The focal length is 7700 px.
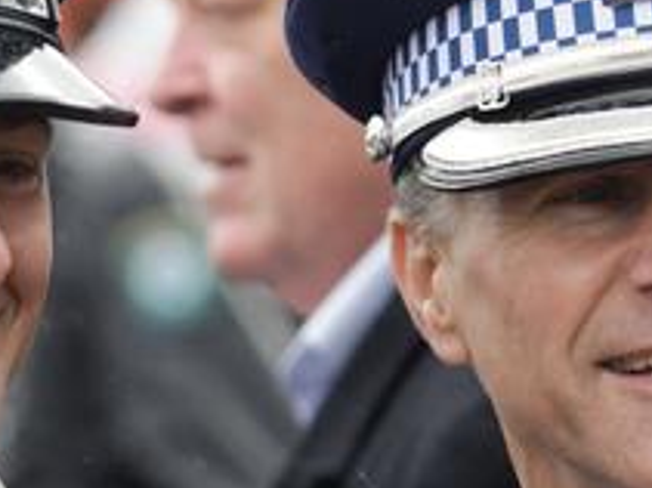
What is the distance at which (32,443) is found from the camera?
49.0 ft

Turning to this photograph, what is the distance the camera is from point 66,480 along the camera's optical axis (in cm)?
1486

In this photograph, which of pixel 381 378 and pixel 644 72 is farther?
pixel 381 378

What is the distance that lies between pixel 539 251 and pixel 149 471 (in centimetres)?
621

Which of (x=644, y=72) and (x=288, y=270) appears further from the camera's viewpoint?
(x=288, y=270)

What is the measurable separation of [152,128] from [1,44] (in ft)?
32.1

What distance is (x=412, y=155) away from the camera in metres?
9.03

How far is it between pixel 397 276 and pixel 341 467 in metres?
1.59

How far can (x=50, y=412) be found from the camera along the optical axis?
1509cm

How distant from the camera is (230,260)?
1193 centimetres

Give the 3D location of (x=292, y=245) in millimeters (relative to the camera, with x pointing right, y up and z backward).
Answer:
(-51, -2, -11562)

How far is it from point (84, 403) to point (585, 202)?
21.2 feet

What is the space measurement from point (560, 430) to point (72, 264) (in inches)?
259

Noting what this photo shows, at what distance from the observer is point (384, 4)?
357 inches

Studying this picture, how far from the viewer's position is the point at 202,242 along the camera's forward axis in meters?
15.5

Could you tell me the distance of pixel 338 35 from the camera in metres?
9.24

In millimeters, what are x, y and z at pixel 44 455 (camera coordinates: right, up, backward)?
(-544, -410, -14899)

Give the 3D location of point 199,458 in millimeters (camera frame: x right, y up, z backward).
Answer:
(-245, -416, -14903)

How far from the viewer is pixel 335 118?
11.5 metres

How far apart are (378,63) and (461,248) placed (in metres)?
0.40
